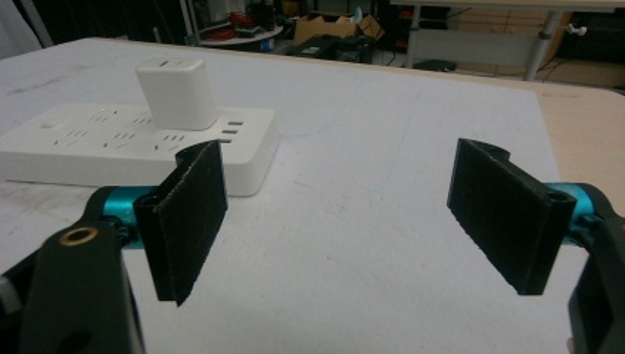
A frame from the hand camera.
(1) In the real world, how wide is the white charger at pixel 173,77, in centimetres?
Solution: Approximately 4.9 cm
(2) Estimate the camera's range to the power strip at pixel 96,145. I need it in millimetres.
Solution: Approximately 241 mm
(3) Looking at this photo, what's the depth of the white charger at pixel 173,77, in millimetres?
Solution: Approximately 227 mm
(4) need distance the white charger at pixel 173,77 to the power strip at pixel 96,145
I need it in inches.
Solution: Approximately 3.2 in
